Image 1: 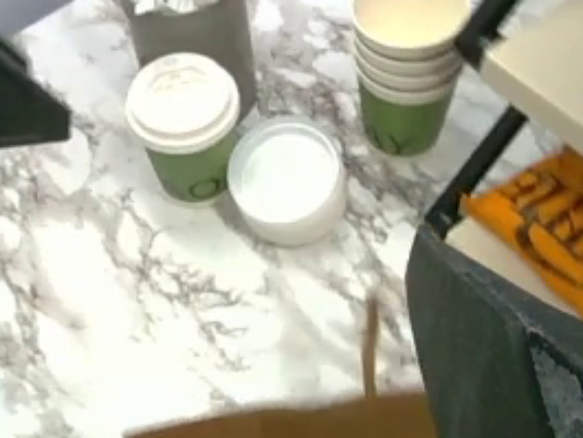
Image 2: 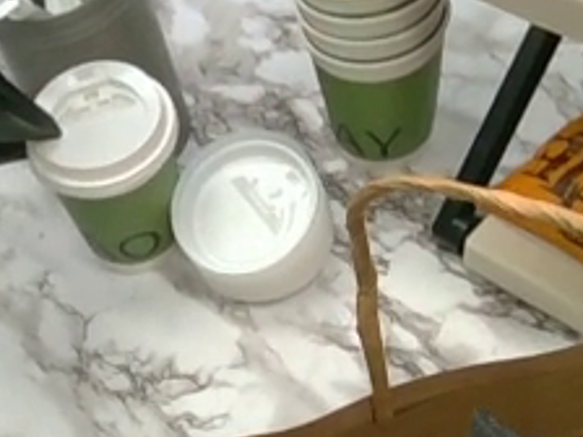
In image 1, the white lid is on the left.
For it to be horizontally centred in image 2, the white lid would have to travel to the right.
